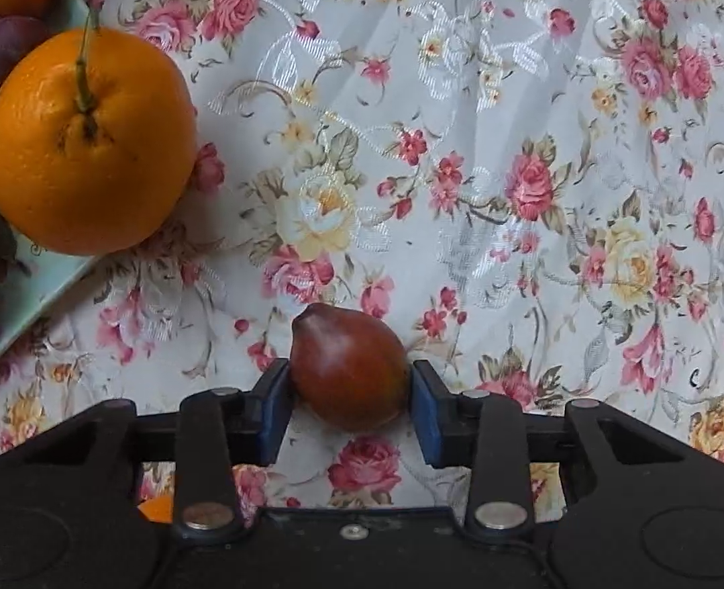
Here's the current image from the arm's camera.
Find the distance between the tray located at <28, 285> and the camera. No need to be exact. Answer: 16 centimetres
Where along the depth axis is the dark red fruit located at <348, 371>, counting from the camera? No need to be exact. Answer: 12 centimetres
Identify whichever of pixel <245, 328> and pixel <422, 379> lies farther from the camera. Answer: Pixel <245, 328>
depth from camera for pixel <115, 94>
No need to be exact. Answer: 10 centimetres
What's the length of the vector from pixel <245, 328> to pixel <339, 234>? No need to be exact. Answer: 4 centimetres
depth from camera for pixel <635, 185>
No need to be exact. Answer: 17 centimetres
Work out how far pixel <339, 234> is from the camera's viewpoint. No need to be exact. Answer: 16 centimetres
